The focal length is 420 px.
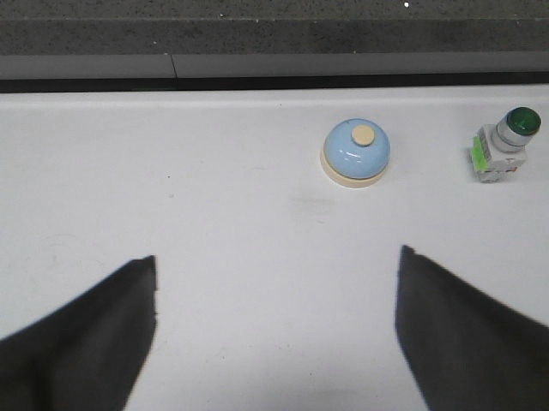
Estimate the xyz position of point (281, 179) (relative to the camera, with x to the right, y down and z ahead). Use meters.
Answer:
(0.006, -0.007, 0.389)

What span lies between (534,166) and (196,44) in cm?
33.2

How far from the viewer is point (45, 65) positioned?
394 millimetres

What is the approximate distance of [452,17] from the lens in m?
0.351

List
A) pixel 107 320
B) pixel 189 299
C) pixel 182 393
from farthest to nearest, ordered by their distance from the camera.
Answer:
pixel 189 299 → pixel 182 393 → pixel 107 320

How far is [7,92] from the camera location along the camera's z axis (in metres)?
0.423

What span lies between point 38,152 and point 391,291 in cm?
33.8

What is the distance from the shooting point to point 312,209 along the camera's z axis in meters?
0.377

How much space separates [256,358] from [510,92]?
363mm

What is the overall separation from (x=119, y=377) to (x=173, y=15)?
31.5cm

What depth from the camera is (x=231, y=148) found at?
1.318 ft

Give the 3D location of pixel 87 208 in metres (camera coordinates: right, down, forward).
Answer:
(-0.164, 0.019, 0.369)

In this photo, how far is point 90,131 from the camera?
0.403m

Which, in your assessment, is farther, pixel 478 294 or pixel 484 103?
pixel 484 103

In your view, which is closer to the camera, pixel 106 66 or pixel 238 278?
pixel 238 278

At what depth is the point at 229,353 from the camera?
32.1 cm

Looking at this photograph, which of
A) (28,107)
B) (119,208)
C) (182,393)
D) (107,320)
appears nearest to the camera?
(107,320)

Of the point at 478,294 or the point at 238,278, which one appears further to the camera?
the point at 238,278

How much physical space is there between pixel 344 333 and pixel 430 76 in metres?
0.279

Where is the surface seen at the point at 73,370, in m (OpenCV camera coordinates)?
(-0.034, 0.031, 0.072)

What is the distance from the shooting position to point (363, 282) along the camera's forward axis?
34.8 centimetres

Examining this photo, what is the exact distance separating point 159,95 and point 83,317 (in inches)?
14.73

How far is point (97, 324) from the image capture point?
0.261 feet
